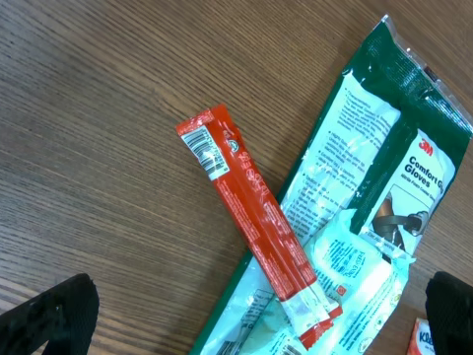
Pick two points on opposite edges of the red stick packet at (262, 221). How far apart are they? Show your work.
Physical size ≈ 15.2 cm
Edges: (198, 114), (326, 329)
Apparent size = √((326 − 198)² + (329 − 114)²) = 250 px
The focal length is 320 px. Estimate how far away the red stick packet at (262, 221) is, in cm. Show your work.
Depth = focal length × physical size / apparent size = 320 × 15.2 / 250 = 19.5 cm
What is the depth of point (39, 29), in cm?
16.1
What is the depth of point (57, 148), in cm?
17.0
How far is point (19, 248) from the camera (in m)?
0.168
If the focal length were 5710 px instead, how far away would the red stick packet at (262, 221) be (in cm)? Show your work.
Depth = focal length × physical size / apparent size = 5710 × 15.2 / 250 = 347.2 cm
